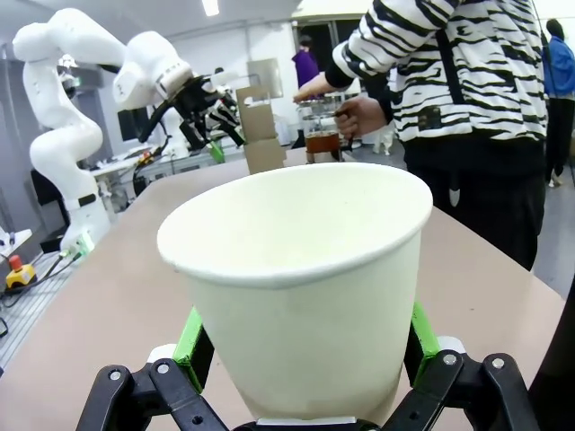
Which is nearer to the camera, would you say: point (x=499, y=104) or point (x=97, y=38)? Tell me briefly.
The nearer to the camera, of point (x=499, y=104) and point (x=97, y=38), is point (x=499, y=104).
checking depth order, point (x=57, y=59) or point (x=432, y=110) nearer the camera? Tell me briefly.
Looking at point (x=57, y=59) and point (x=432, y=110), what sits nearer the lens is point (x=432, y=110).
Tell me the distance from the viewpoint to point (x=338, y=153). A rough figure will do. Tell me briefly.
Point (x=338, y=153) lies at roughly 31 inches from the camera.
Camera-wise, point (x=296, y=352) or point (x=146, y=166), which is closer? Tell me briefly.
Between point (x=296, y=352) and point (x=146, y=166), the lens is nearest to point (x=296, y=352).
